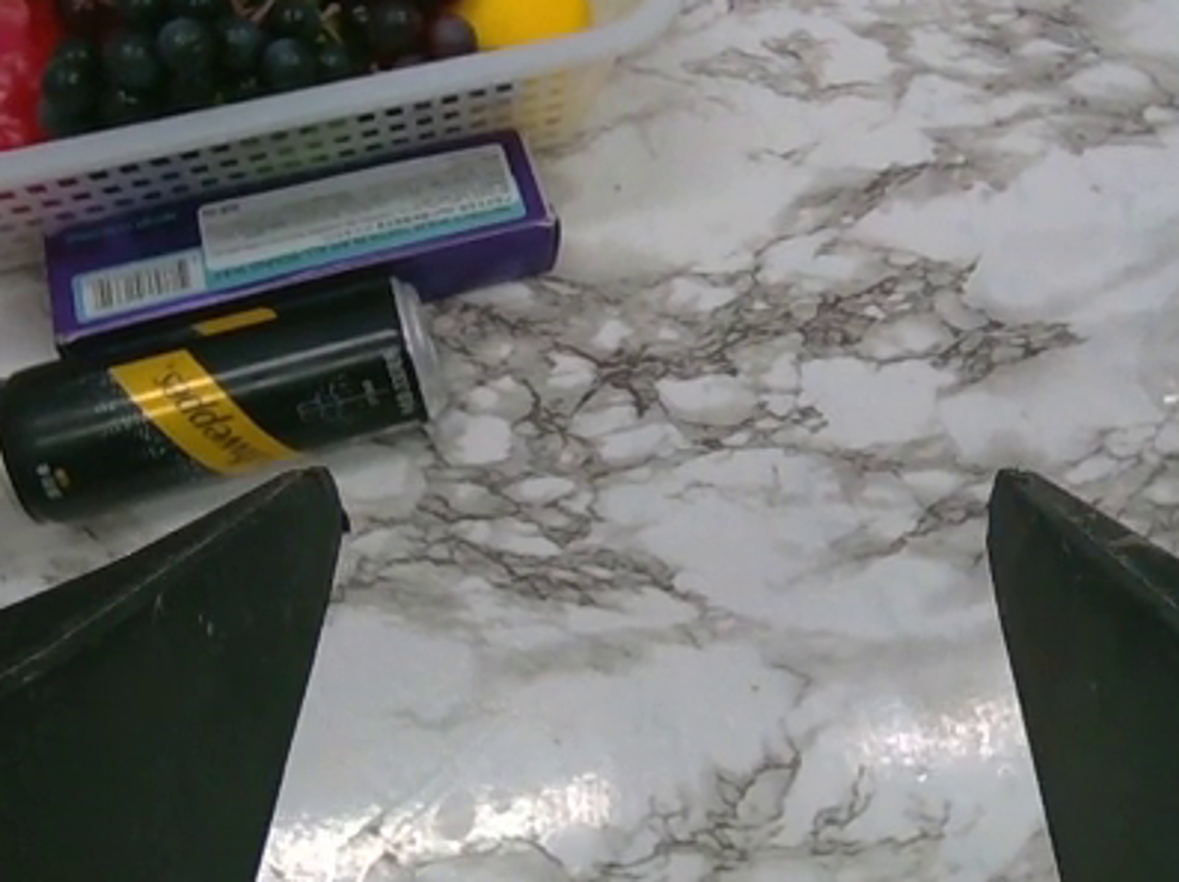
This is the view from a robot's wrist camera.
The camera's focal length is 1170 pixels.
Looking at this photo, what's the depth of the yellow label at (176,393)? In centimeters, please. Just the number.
39.3
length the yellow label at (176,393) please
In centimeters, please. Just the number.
5.2
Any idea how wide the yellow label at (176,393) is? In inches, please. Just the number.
0.9
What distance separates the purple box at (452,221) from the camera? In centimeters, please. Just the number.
45.2
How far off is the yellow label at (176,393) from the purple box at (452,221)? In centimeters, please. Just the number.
11.9
